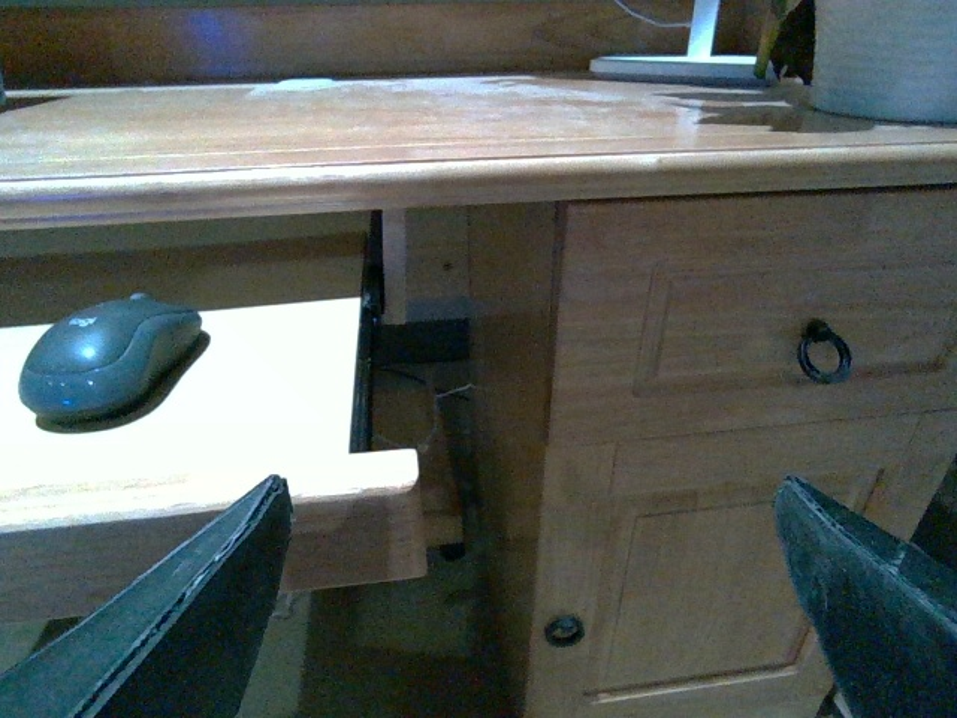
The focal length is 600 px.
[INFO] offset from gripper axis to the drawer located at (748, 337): 18.5 cm to the right; 12.7 cm down.
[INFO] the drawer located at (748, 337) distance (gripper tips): 37.9 cm.
